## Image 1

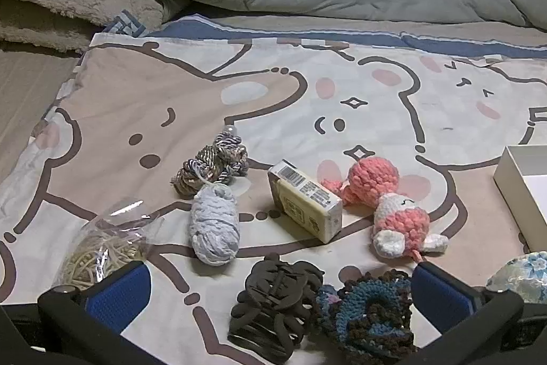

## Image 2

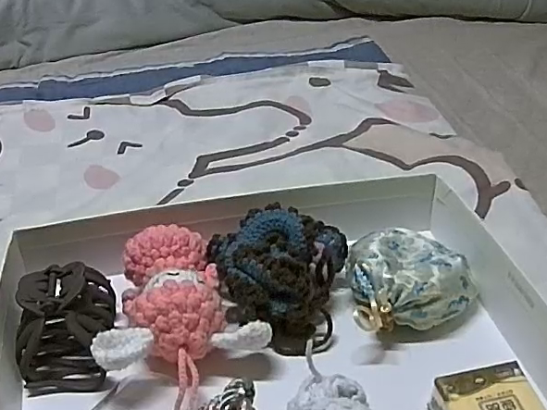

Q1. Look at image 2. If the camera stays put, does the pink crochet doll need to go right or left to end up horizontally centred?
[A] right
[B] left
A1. [A] right

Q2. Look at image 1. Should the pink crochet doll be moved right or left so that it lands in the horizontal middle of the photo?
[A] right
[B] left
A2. [B] left

